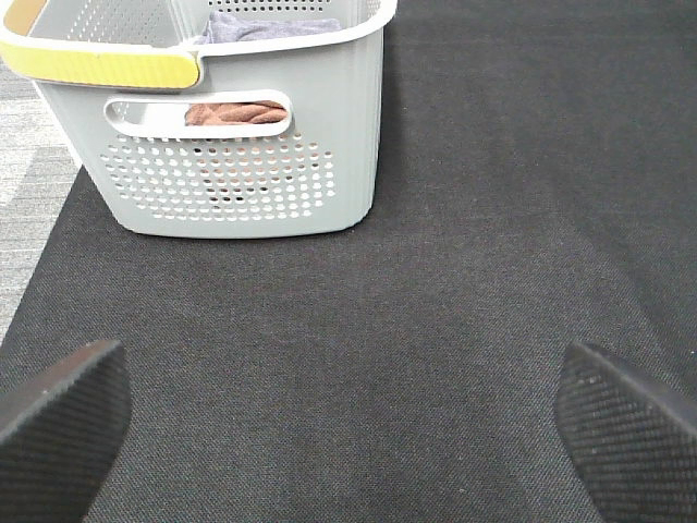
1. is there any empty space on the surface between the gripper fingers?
Yes, the area between the fingers is clear.
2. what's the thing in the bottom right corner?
It's a dark ribbed gripper finger.
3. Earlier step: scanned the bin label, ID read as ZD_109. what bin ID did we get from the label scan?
The bin ID was ZD_109.
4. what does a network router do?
Forwards data between networks
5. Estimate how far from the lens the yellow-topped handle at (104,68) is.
about 294 mm
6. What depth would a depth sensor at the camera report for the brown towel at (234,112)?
about 386 mm
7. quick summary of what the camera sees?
A light grey plastic basket with some cloth inside sits on a black fabric surface, with two dark ribbed gripper fingers at the bottom corners.
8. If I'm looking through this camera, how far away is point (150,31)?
about 527 mm
